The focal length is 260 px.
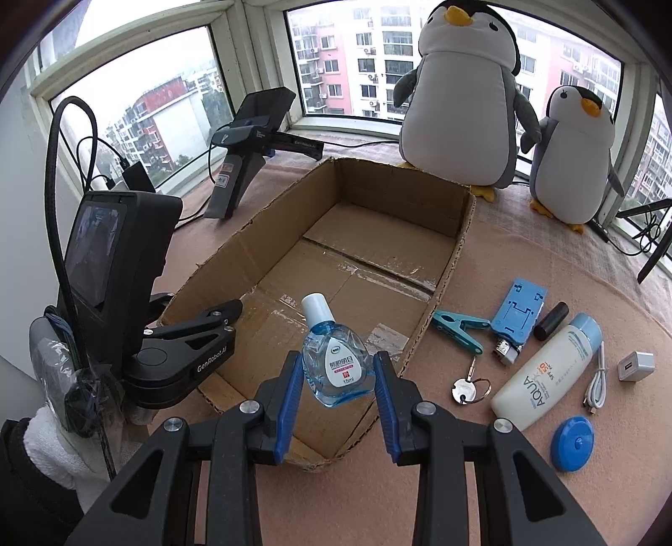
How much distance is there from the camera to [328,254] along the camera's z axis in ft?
0.863

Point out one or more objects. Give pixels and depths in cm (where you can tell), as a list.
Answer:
- white sunscreen bottle (546,371): 14.6 cm
- blue round case (572,440)
- white charger cube (634,367)
- blue stand (519,312): 19.0 cm
- small blue eye-drop bottle (336,361): 11.0 cm
- black tube (551,321): 17.9 cm

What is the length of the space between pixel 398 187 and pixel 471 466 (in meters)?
0.269

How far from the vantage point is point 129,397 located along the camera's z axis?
0.086 metres

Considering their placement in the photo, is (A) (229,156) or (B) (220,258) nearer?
(B) (220,258)

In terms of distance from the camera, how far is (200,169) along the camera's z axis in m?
0.431

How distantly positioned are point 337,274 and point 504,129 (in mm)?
288

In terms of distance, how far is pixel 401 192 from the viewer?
0.849ft

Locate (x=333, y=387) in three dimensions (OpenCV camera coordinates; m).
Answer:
(-0.002, 0.041, 0.106)

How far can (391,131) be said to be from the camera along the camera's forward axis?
1.378ft

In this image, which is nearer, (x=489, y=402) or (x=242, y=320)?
(x=489, y=402)

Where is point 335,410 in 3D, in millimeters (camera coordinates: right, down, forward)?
(-1, 86, 173)

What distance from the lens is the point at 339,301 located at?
0.752 ft

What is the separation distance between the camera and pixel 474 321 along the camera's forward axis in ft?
0.641

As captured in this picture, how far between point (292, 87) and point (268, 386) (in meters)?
0.603

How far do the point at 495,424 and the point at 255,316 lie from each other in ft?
0.683

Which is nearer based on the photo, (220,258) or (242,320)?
(220,258)

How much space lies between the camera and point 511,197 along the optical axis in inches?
12.13
